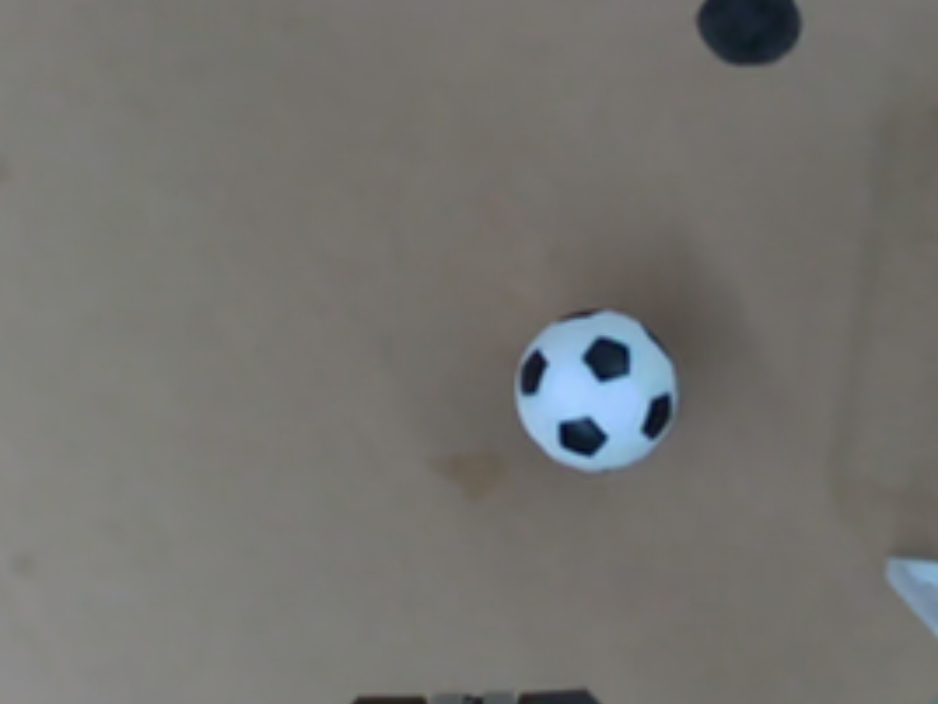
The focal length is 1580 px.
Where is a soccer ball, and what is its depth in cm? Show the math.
Pixel: (593, 366)
Opposite edges: (598, 313), (598, 471)
Span in pixels = 471 - 313 = 158 px
Real span ~ 3.4 cm
Distance from the camera = focal length * real span / span in pixels = 1580 * 3.4 / 158 = 34.0 cm
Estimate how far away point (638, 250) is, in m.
0.37
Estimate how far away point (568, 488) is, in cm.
37.5
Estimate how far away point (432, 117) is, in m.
0.37
